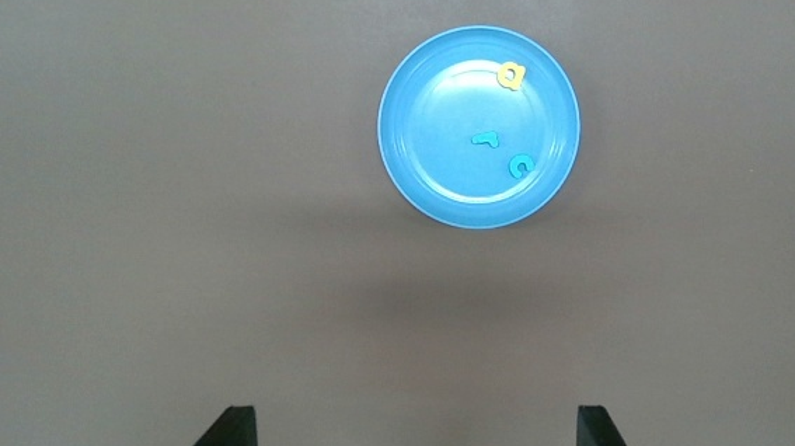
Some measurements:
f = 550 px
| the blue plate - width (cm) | 19.6 |
